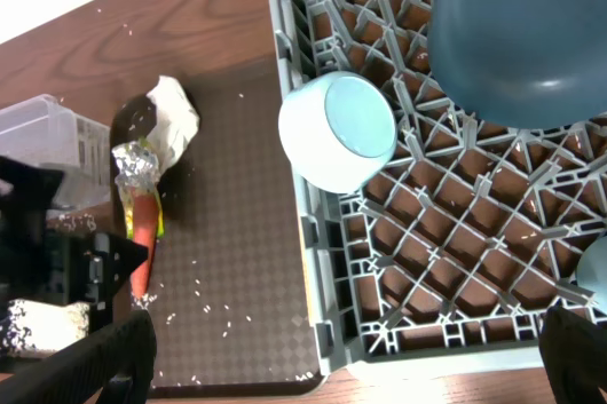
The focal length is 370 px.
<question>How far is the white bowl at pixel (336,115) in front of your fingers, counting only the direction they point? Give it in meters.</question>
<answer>0.257m</answer>
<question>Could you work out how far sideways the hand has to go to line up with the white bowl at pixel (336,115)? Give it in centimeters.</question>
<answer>Left 1.5cm</answer>
